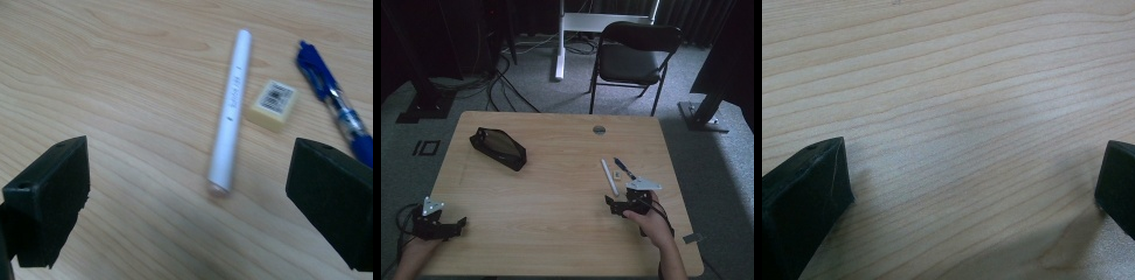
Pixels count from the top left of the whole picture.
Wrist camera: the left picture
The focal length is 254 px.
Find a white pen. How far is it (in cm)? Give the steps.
Position in the image: (230, 136)
Edges: (221, 110), (241, 113)
Apparent size = sqrt((241 - 221)^2 + (113 - 110)^2) = 20 px
Real size ≈ 1.3 cm
Distance from the camera = focal length * real size / apparent size = 254 * 1.3 / 20 = 16.5 cm
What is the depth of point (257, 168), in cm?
15.0
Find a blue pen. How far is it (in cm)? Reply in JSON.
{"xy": [342, 116], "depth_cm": 15.8}
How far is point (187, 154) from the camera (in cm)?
15.8
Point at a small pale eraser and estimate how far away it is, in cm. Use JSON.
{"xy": [271, 104], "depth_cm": 15.9}
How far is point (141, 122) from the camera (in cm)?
17.4
